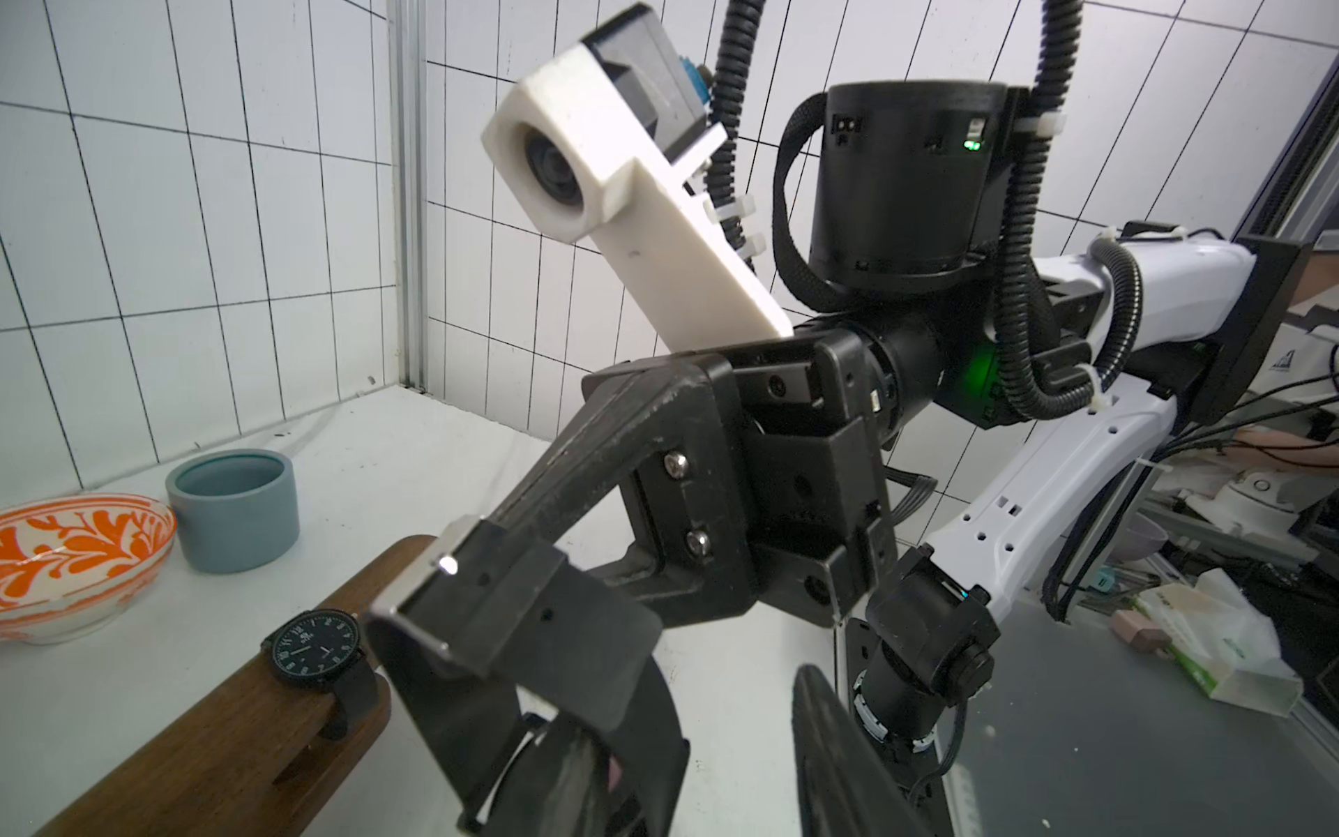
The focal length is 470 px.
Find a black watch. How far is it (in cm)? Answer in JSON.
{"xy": [314, 649], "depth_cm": 26.1}
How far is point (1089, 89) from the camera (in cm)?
48.7
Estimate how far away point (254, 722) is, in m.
0.231
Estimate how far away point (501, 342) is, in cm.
75.5
